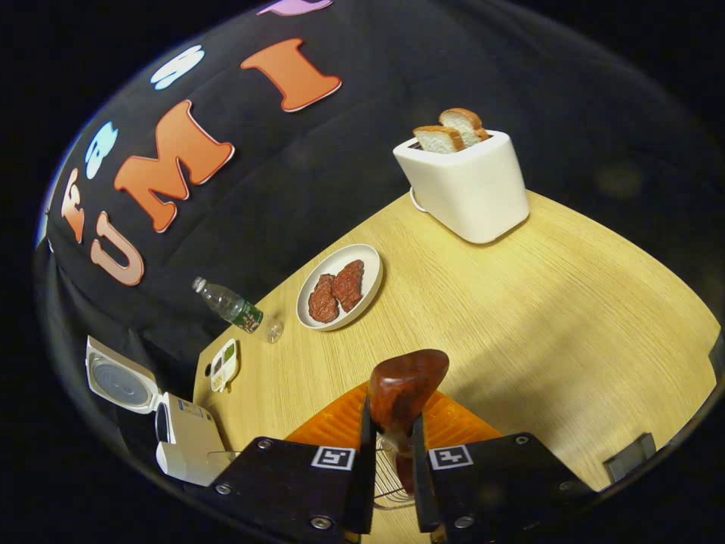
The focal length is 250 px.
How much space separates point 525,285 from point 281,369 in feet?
1.47

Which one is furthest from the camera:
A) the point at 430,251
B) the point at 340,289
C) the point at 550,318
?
the point at 340,289

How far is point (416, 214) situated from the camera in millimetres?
500

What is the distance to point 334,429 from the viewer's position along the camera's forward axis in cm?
8.2

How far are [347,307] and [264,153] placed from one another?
1.588 ft

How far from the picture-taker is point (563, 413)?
4.89 inches

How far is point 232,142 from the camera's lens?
1.536ft

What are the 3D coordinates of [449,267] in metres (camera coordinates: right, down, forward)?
(0.129, -0.007, 0.343)

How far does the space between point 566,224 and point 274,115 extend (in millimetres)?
667

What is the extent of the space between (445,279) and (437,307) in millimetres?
52

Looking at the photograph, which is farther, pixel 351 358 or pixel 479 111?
pixel 479 111

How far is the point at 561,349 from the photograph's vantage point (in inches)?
6.66

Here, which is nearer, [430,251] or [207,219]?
[430,251]

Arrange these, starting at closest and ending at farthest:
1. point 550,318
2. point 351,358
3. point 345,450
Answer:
point 345,450, point 550,318, point 351,358

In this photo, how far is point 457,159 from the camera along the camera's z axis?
231 mm

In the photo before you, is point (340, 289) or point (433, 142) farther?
point (340, 289)

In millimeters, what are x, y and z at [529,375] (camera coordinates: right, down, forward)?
(161, 116, 176)

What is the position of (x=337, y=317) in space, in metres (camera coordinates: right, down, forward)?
(-0.045, 0.090, 0.414)

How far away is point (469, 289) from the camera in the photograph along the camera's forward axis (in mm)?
295

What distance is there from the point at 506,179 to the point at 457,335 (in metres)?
0.23

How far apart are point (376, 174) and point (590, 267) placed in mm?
562

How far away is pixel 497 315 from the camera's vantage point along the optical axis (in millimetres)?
246

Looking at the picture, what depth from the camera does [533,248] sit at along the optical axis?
26.7cm
